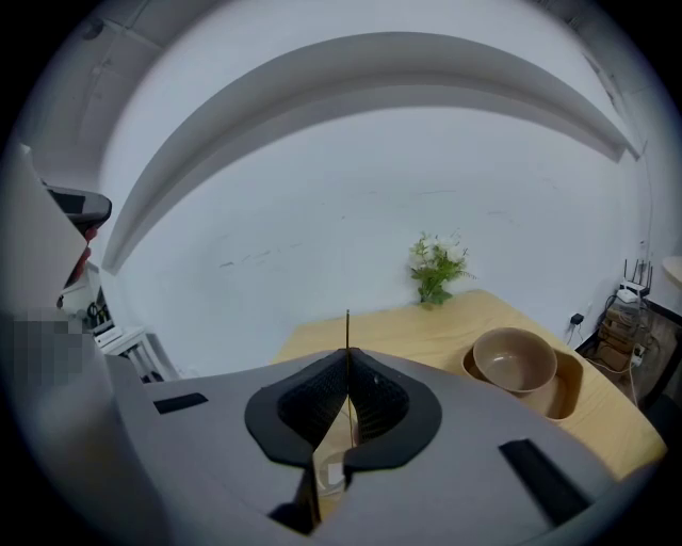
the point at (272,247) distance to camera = 479 mm.
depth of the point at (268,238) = 474 mm.
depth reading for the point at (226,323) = 586 mm.
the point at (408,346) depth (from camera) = 321 mm.
